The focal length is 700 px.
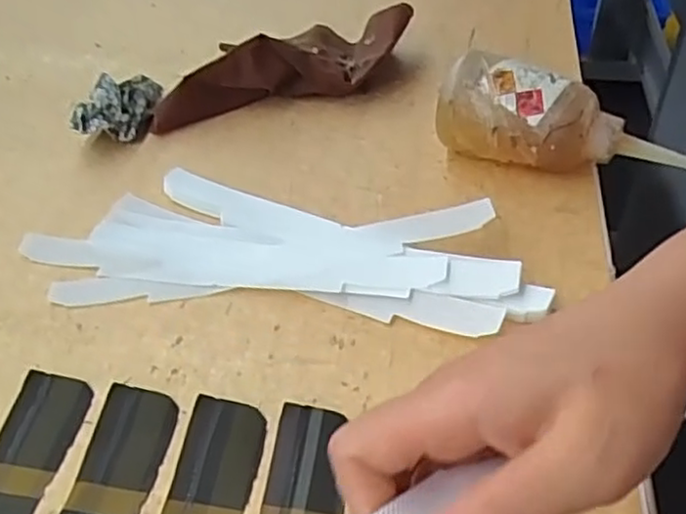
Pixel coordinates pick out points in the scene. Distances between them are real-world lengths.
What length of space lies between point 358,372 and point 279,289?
7.0 cm

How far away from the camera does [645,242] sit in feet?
4.327

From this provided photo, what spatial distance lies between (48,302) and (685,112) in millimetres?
1138

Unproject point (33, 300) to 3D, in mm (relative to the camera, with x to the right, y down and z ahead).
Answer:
(-179, 25, 401)

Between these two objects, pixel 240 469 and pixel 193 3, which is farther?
pixel 193 3

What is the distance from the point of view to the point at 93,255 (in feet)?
1.386

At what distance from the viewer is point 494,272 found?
37.8 centimetres

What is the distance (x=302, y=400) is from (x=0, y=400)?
6.05 inches

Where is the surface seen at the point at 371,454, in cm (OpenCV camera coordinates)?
(0.8, 5.7, 20.1)

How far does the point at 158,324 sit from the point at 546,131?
259mm

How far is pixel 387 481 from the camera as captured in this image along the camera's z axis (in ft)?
0.663

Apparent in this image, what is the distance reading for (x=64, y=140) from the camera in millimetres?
523

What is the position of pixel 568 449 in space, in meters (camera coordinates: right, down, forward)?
(0.059, 0.050, 0.182)

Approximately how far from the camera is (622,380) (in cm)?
18.9

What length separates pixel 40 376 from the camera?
14.12 inches

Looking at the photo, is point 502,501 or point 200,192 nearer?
point 502,501

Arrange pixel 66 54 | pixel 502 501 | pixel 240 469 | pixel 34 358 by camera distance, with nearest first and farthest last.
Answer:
pixel 502 501
pixel 240 469
pixel 34 358
pixel 66 54

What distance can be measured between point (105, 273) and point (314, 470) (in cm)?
18.4

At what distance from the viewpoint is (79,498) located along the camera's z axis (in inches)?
12.26

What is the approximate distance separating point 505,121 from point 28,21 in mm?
468

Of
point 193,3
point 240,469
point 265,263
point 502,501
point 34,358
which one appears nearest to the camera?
point 502,501

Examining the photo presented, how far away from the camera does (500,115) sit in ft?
1.435
